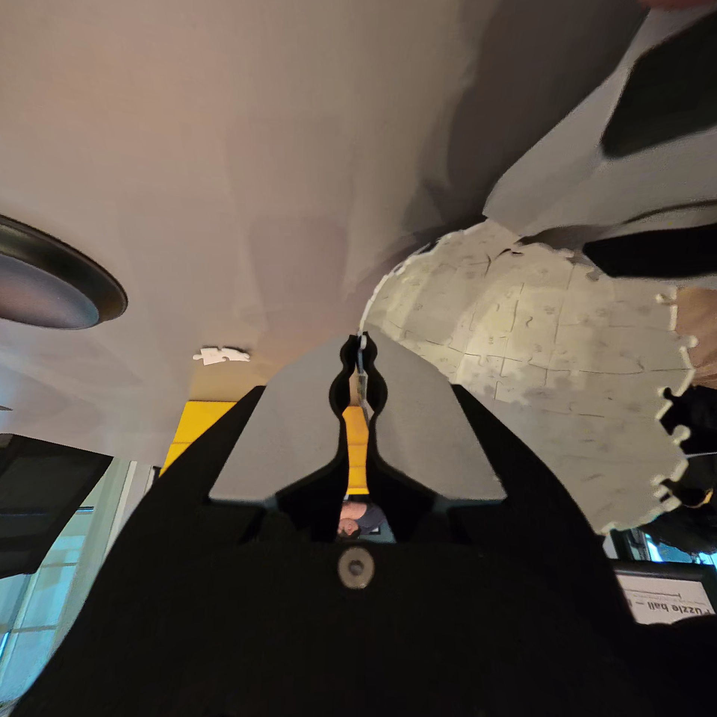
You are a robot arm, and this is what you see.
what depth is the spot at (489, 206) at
about 4.0in
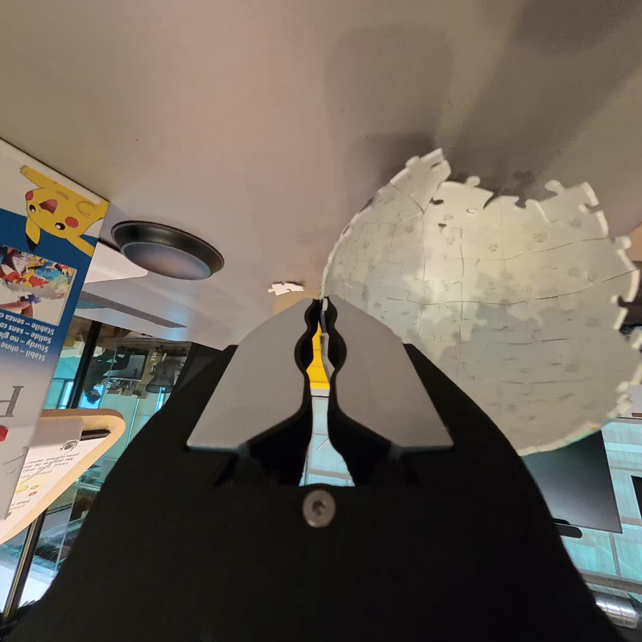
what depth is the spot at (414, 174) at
about 4.6in
